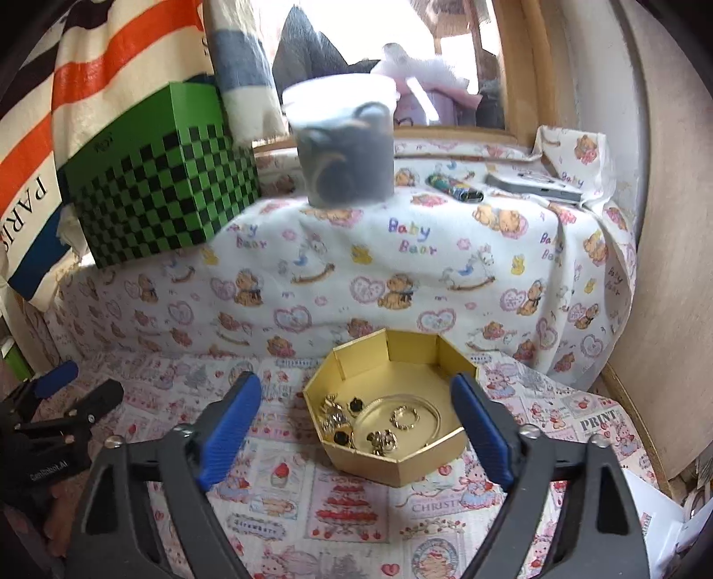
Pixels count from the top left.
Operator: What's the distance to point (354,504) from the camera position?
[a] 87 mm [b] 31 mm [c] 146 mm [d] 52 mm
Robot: [c]
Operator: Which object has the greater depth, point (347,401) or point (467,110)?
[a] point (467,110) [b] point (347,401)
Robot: [a]
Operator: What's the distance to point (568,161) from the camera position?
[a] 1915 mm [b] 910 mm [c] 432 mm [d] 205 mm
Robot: [d]
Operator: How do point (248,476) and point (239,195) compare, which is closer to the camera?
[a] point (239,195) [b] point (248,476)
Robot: [b]
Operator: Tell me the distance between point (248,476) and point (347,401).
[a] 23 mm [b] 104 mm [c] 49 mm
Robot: [b]
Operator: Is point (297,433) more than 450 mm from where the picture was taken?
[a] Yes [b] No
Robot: [b]
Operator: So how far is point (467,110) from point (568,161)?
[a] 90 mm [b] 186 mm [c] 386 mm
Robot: [b]
